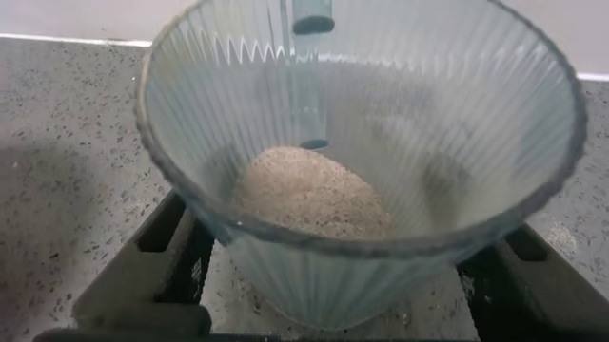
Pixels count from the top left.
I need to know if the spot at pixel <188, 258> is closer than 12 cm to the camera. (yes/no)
Yes

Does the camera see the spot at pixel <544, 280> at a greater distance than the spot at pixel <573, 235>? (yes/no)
No

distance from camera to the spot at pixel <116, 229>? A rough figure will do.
16 cm

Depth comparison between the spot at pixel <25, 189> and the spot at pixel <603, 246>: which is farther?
The spot at pixel <25, 189>

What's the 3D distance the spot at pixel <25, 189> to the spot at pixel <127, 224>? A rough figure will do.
7 cm

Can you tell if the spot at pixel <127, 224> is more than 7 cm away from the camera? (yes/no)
Yes

